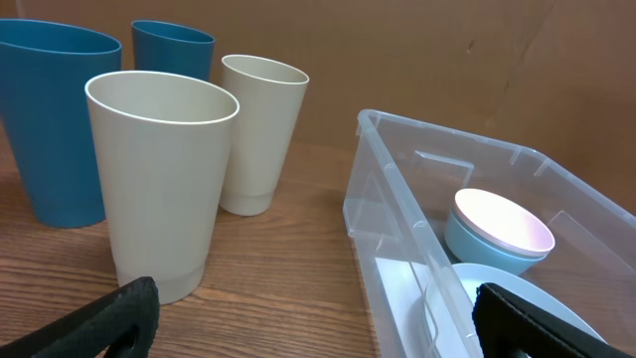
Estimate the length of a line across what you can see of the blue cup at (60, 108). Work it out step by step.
Actual size ≈ 17.9 cm
Edges: (60, 24), (60, 226)
Apparent size = 226 - 24 = 202 px
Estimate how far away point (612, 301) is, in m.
0.324
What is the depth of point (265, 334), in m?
0.263
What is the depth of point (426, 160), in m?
0.436
